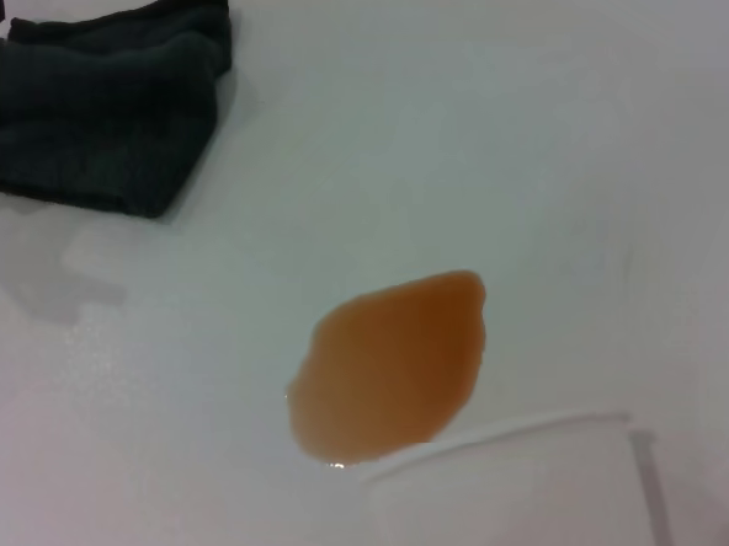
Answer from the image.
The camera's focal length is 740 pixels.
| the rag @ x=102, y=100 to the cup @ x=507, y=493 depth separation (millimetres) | 74 |
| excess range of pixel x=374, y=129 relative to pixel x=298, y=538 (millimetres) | 67 |
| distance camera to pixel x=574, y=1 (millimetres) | 310 |
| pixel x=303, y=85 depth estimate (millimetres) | 316 |
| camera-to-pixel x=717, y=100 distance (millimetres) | 277 |
